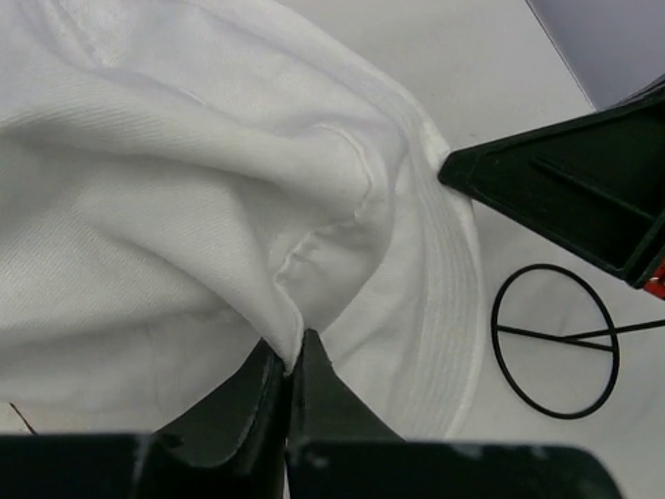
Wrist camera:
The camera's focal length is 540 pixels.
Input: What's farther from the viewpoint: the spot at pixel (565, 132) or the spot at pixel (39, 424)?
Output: spot at pixel (39, 424)
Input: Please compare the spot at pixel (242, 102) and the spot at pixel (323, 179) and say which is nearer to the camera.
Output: spot at pixel (323, 179)
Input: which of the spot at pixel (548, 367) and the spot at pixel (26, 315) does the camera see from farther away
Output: spot at pixel (548, 367)
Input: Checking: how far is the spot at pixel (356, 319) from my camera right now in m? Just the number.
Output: 0.180
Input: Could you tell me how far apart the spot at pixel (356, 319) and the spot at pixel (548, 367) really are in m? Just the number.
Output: 0.373
